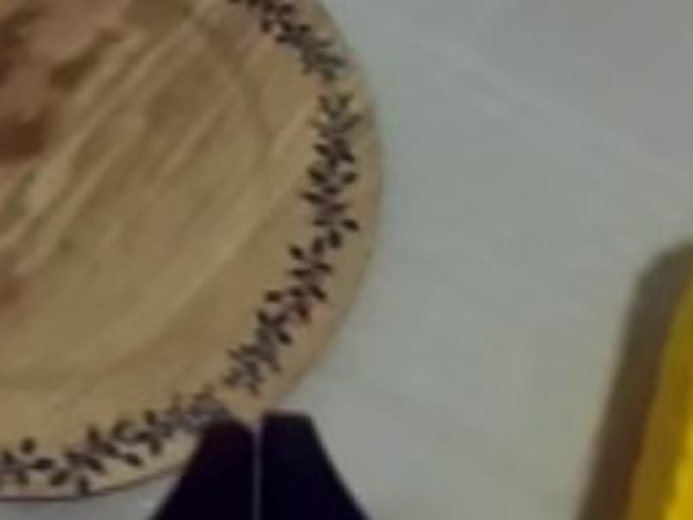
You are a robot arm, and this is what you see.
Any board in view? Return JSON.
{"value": true}

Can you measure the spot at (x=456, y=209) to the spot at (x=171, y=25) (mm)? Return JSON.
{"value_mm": 164}

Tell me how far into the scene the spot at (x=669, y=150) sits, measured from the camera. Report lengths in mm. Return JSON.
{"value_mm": 514}

